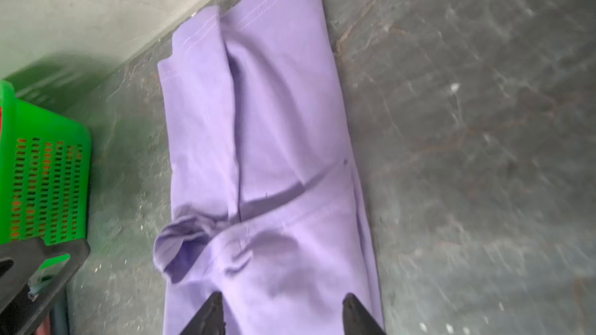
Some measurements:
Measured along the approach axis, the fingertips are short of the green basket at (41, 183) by 20 centimetres.
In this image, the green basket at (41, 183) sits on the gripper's left.
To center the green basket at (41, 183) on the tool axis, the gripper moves 32 centimetres to the left and 5 centimetres down.
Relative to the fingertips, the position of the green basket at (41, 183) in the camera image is higher.
